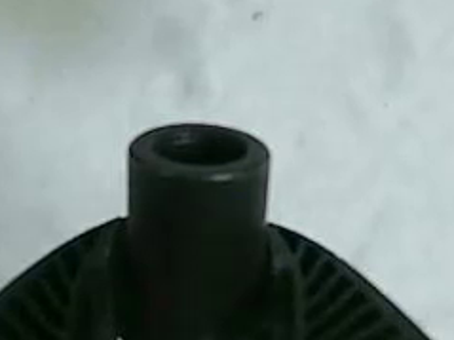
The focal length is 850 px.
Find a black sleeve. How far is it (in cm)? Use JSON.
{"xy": [198, 175], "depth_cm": 11.2}
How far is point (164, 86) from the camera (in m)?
0.165
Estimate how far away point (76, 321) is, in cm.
10.6
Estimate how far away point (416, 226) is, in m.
0.176
